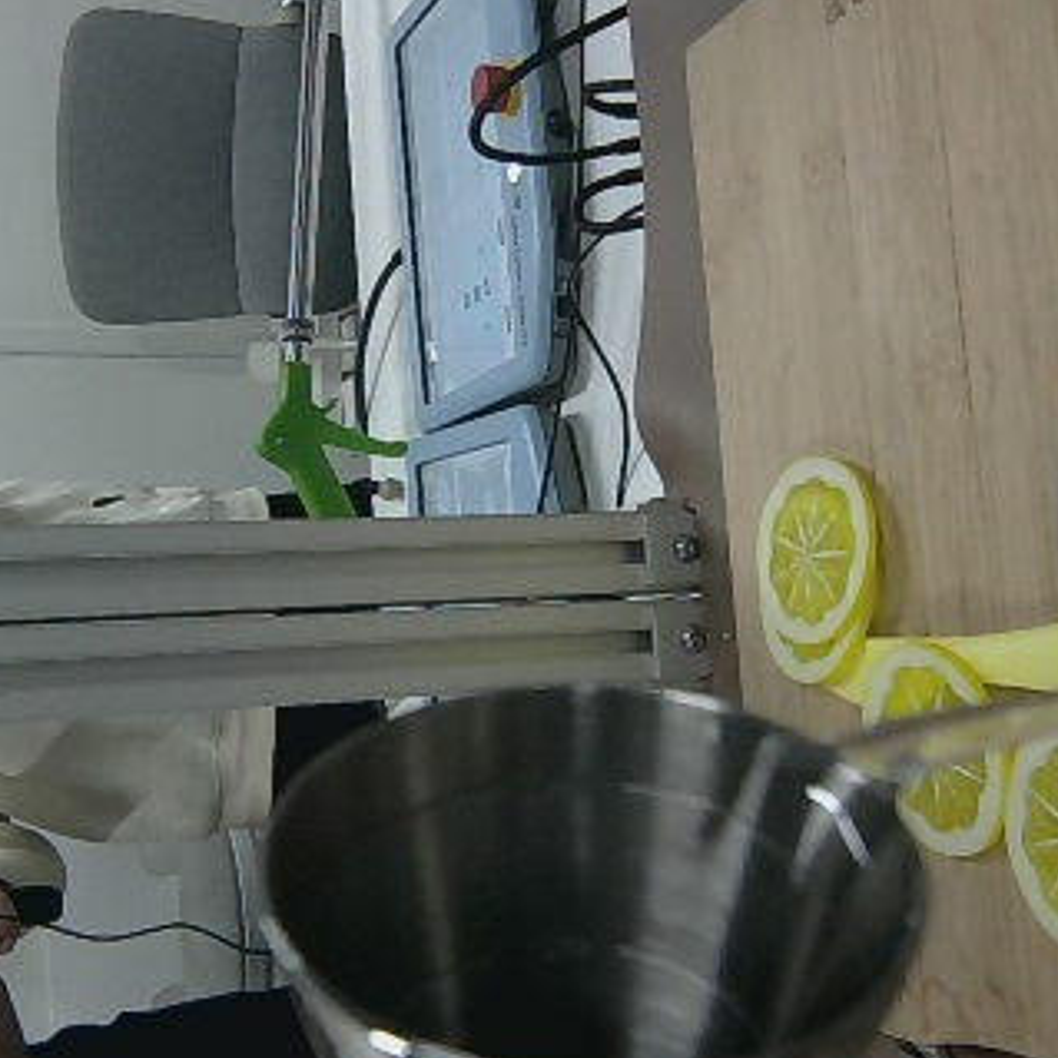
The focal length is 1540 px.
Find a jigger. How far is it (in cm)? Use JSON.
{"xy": [592, 930], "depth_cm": 19.6}
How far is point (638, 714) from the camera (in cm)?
19.4
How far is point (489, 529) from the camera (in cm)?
54.2
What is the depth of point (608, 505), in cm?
88.4
